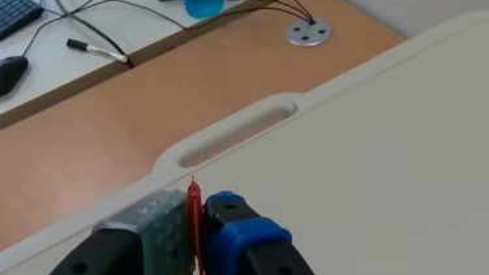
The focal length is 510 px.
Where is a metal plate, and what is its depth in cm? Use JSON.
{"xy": [305, 34], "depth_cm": 81.0}
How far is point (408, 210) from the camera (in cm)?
32.5
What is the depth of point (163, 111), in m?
0.748
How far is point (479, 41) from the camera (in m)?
0.413
